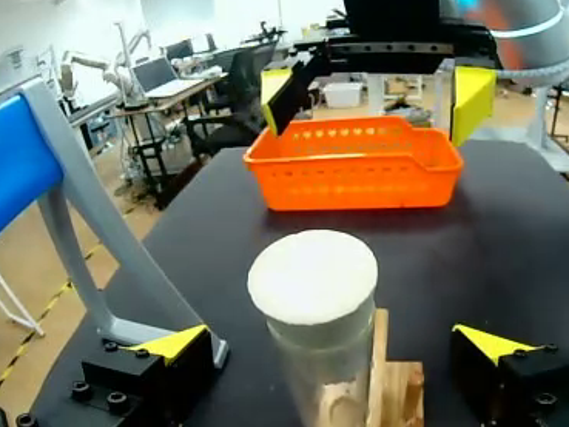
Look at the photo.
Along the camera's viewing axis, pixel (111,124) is 4200 mm out.
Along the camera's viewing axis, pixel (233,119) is 1606 mm out.
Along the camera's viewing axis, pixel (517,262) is 301 mm out.
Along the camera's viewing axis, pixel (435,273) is 322 mm out.
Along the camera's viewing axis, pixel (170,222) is 509 mm out.
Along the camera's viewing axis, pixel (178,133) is 2744 mm out.
